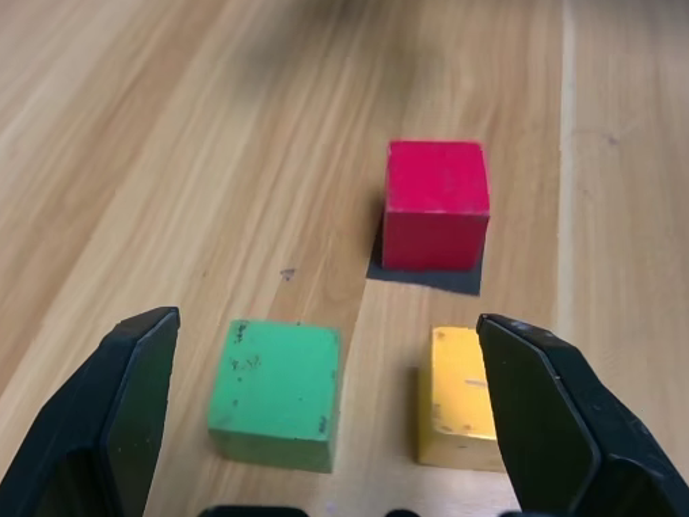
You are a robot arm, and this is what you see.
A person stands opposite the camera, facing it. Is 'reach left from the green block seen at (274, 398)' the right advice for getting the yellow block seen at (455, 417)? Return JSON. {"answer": "yes"}
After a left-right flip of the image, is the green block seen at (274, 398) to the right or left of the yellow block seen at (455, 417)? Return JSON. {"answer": "right"}
